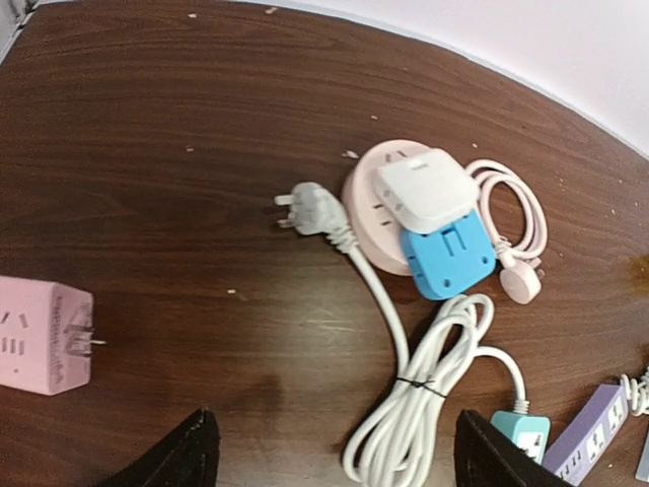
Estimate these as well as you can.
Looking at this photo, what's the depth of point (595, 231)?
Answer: Approximately 353 mm
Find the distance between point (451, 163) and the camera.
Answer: Approximately 231 mm
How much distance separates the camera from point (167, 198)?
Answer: Approximately 220 mm
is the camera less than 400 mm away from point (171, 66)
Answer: Yep
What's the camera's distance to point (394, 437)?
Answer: Approximately 204 mm
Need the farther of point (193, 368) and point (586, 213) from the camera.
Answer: Point (586, 213)
